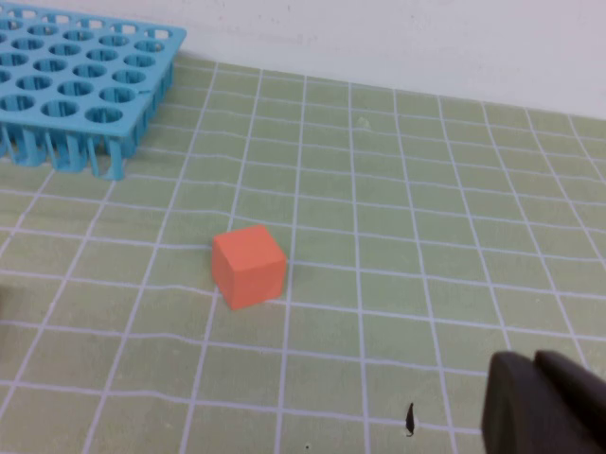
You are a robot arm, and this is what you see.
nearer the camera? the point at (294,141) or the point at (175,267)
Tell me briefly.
The point at (175,267) is in front.
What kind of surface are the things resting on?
They are on a flat green surface marked with a grid of pale lines.
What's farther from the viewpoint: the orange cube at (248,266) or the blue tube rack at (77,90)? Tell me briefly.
It would be the blue tube rack.
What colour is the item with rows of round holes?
Light blue
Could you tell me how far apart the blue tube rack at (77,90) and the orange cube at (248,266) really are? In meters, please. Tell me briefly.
0.233 m or so.
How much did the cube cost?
Can't tell from the photo
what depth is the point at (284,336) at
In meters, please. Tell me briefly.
Estimated at 0.353 m.
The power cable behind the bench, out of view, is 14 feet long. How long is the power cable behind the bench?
14 feet
